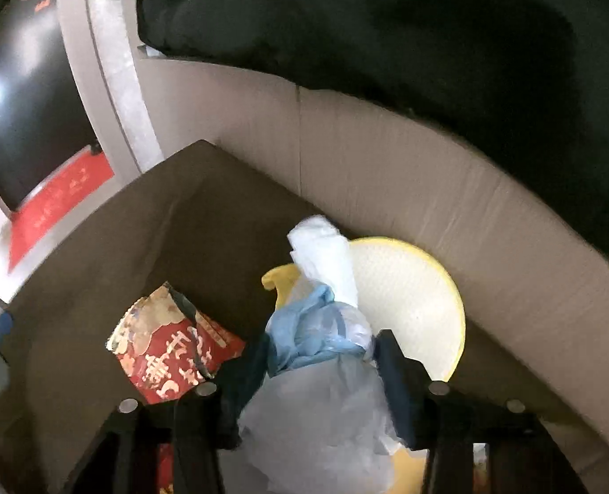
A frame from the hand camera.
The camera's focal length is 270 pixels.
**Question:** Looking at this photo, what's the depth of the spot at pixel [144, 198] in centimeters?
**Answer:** 22.9

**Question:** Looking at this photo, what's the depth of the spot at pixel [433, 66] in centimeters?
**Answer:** 7.4

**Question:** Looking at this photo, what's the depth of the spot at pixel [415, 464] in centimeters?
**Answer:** 9.7

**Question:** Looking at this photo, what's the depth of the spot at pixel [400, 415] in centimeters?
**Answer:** 6.7

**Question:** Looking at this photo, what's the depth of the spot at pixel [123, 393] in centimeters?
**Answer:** 12.4

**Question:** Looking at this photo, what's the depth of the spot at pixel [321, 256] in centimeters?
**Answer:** 12.7

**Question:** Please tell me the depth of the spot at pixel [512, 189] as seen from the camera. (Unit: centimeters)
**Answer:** 9.2

